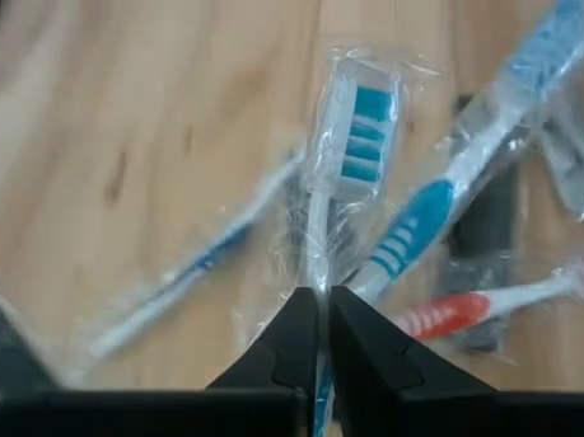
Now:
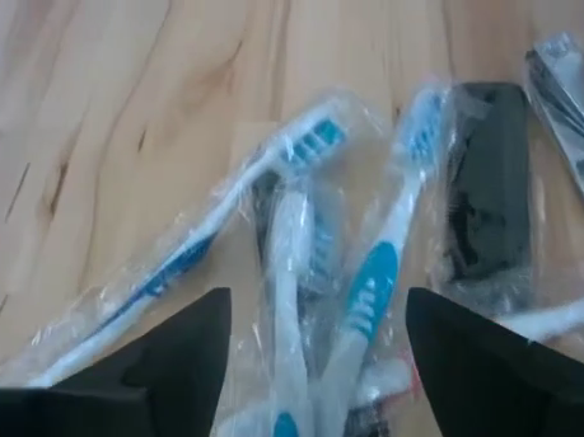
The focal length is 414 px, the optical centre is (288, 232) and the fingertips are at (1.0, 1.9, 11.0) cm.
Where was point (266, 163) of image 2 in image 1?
[298, 162]
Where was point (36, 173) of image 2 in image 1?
[100, 164]
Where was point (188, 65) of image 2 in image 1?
[228, 71]
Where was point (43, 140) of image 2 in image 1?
[105, 135]
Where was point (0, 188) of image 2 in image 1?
[70, 176]
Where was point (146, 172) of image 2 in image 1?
[194, 169]
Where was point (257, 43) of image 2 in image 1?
[289, 52]
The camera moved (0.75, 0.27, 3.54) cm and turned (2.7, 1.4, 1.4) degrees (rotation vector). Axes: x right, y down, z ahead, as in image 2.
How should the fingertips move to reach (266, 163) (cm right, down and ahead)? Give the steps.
Match in image 1: (298, 162)
Lens distortion: small
With the camera's turn undone = (298, 162) rotated by (-2.7, -1.4, -1.4) degrees = (286, 182)
Shift in x = 286 − 266 = 20 px
Pixels from centre = 286 − 288 = -2 px
Depth = (focal length × move right − pixels from centre × move ahead) ÷ shift = (414 × 0.75 − (-2) × 3.54) ÷ 20 = (310.5 − (-7.08)) ÷ 20 = 317.58 ÷ 20 = 15.9 cm
Right of the camera = (x − centre x) × depth ÷ focal length = (266 − 288) × 15.9 ÷ 414 = -0.8 cm
Down from the camera = (y − centre y) × depth ÷ focal length = (163 − 232) × 15.9 ÷ 414 = -2.7 cm
From the fingertips = (right, down, depth) − fingertips = (-0.8, -2.7, 15.9) − (1.0, 1.9, 11.0) = (-1.8, -4.6, 4.9) cm
Between the fingers? no
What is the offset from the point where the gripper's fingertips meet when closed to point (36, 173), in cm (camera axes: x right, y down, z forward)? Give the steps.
Match in image 1: (100, 164)
Lens distortion: small
With the camera's turn undone = (100, 164) rotated by (-2.7, -1.4, -1.4) degrees = (88, 188)
Shift in x = 88 − 36 = 52 px
Pixels from centre = 88 − 288 = -200 px
Depth = (focal length × move right − pixels from centre × move ahead) ÷ shift = (414 × 0.75 − (-200) × 3.54) ÷ 52 = (310.5 − (-708)) ÷ 52 = 1018.5 ÷ 52 = 19.6 cm
Right of the camera ≈ -12.1 cm
Down from the camera ≈ -2.8 cm
From the fingertips = (right, down, depth) − fingertips = (-12.1, -2.8, 19.6) − (1.0, 1.9, 11.0) = (-13.1, -4.7, 8.6) cm
Between the fingers? no
